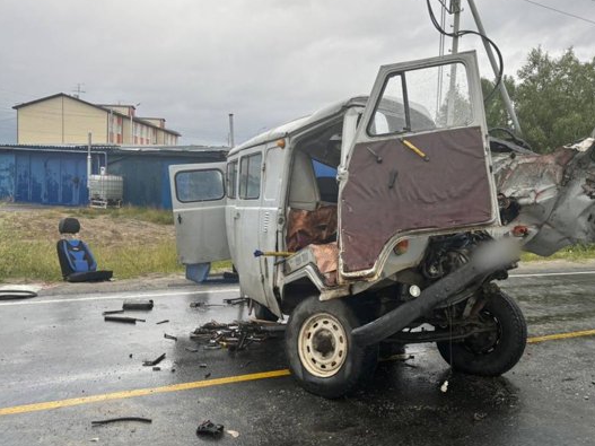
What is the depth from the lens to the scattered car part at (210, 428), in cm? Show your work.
Opposite edges: (195, 429), (224, 429)
Real size across the view ~ 19.5 cm
Apparent size = 224 - 195 = 29 px
Focal length ~ 570 px
Depth = focal length * real size / apparent size = 570 * 19.5 / 29 = 383.3 cm
